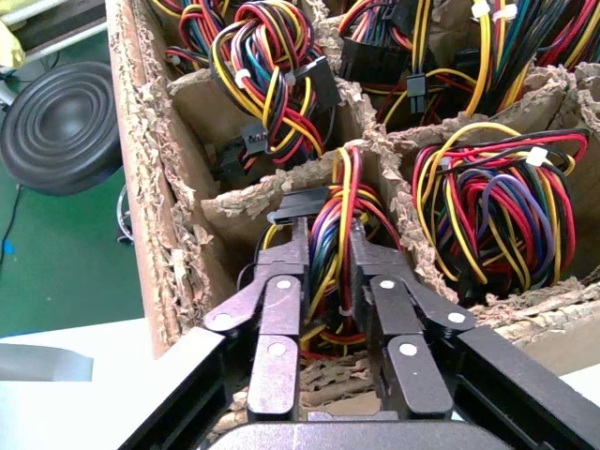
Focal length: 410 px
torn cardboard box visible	Y
